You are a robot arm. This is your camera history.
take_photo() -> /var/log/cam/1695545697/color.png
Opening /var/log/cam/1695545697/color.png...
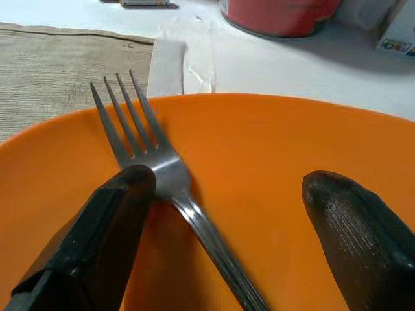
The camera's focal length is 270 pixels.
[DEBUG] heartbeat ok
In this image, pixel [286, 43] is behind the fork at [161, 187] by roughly 11.1cm.
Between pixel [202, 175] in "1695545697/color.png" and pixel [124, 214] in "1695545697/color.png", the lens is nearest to pixel [124, 214] in "1695545697/color.png".
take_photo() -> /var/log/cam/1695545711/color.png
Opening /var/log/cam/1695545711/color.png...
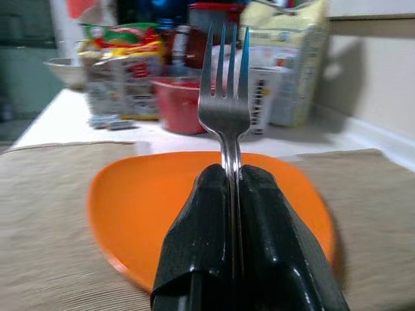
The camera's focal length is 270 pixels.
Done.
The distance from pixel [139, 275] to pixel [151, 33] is 45.1cm.
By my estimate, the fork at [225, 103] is 13.2cm from the camera.
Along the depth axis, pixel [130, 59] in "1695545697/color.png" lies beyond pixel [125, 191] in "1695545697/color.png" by 10.8cm.
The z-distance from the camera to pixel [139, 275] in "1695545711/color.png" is 17.5cm.
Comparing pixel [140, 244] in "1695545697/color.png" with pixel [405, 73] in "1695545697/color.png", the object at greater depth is pixel [405, 73] in "1695545697/color.png".
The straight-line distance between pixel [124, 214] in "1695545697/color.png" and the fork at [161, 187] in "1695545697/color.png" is 3.7cm.
